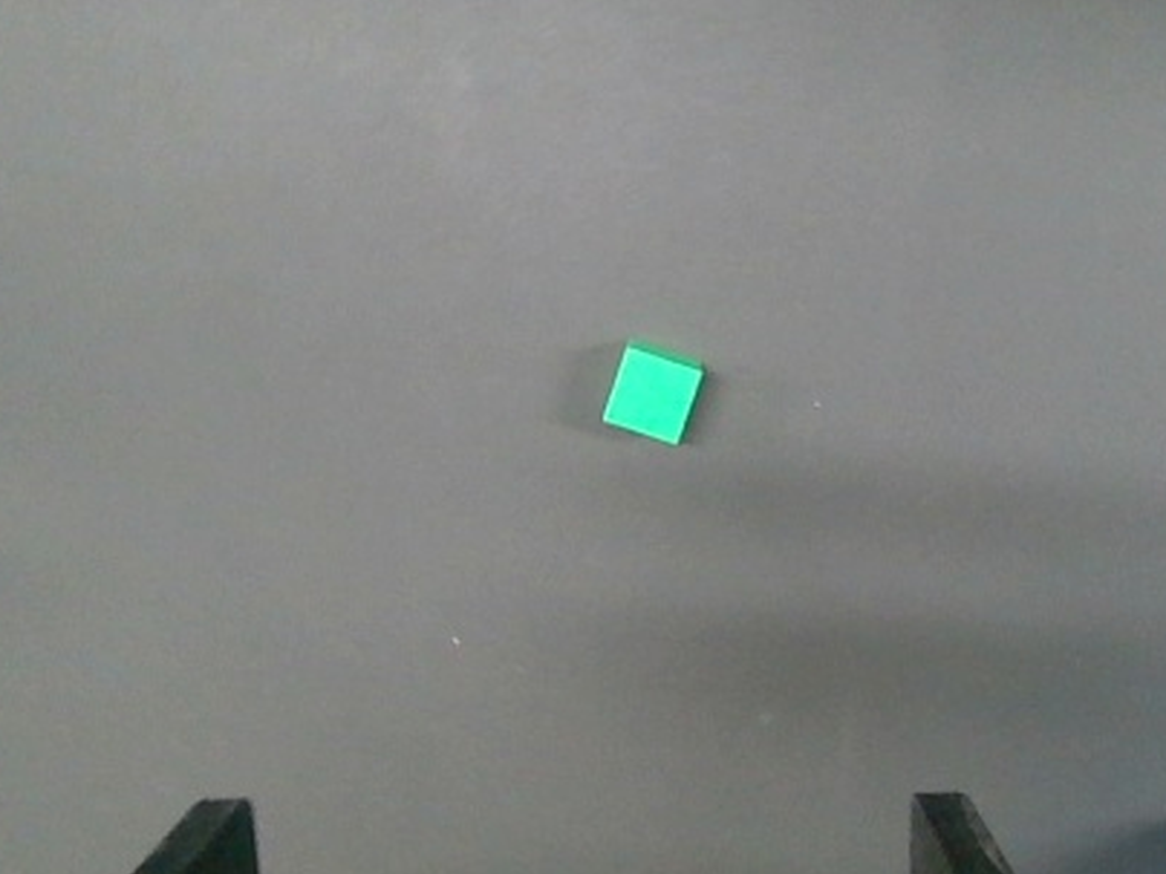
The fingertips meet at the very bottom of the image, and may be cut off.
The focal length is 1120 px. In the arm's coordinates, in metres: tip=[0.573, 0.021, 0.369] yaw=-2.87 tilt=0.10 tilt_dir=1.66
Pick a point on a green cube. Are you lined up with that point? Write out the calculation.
Green cube: at (659, 385)
Spot straight below the gripper: (650, 438)
Error right in the picture ≈ 0.005 m
Error up in the picture ≈ 0.025 m
Picture right, in the arm's axes = (cos(yaw), sin(yaw)) = (cos(-2.87), sin(-2.87)) = (-0.963, -0.268)
Picture up, in the arm's axes = (-sin(yaw), cos(yaw)) = (0.268, -0.963)
Move = error right · picture right + error up · picture up = 0.005 · (-0.963, -0.268) + 0.025 · (0.268, -0.963) = (0.002, -0.025) m
New position = tip + move = (0.573, 0.021) + (0.002, -0.025) = (0.575, -0.004) m
Length of the move = √(0.002² + (-0.025)²) = 0.025 m
Lined up (within 0.02 m)? 0.025 ≥ 0.02, so no
